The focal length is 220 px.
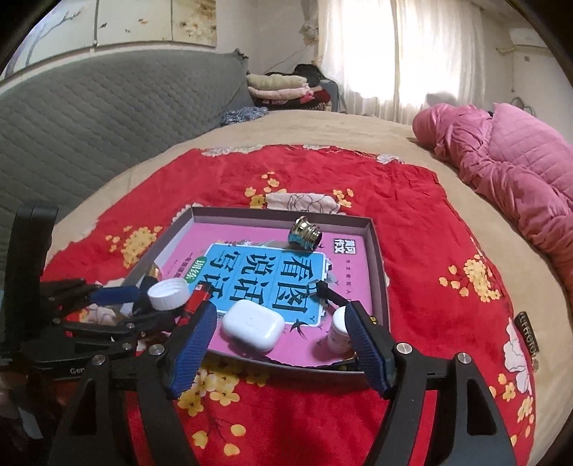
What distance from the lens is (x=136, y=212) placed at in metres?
0.403

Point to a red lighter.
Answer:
(196,299)

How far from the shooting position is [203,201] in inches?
16.52

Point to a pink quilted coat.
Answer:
[508,161]

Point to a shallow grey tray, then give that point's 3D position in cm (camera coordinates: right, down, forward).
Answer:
(378, 258), at (11.5, 1.5, 24.8)

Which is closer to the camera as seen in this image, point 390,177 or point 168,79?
point 390,177

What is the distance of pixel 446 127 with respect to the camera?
59.1 centimetres

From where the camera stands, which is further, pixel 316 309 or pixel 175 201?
pixel 175 201

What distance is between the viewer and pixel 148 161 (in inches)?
28.87

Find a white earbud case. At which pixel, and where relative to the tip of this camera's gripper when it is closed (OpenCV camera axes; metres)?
(253, 324), offset (-0.028, 0.036, 0.066)

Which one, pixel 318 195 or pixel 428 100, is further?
pixel 428 100

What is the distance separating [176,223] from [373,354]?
0.338 meters

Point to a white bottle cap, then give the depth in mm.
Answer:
(168, 294), 211 mm

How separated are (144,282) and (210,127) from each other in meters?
1.211

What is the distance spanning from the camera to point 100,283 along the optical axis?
0.245m

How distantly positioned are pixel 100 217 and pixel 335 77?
8.894 feet

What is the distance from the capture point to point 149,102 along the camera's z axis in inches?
27.58

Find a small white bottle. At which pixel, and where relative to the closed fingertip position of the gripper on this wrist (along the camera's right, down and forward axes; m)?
(338, 332), offset (0.044, 0.032, 0.035)

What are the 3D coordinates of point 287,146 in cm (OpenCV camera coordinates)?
(1.5, -32.0, 66.4)

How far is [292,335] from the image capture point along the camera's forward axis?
0.676ft

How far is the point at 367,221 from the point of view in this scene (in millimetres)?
308

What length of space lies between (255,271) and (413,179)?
460 millimetres

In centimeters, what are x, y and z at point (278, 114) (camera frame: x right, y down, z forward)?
(-3.0, -92.4, 135.5)
